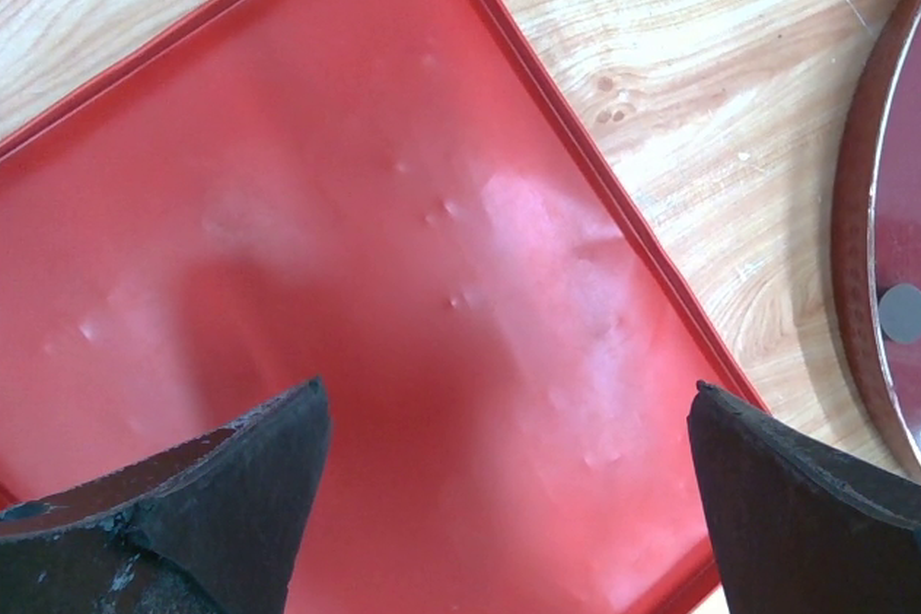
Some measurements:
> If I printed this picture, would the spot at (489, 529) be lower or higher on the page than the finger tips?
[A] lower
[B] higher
[A]
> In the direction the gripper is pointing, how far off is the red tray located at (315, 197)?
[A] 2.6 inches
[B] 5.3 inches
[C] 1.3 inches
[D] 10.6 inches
[A]
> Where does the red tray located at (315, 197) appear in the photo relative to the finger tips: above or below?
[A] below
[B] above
[B]
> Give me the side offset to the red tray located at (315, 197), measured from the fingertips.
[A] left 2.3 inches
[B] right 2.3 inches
[A]
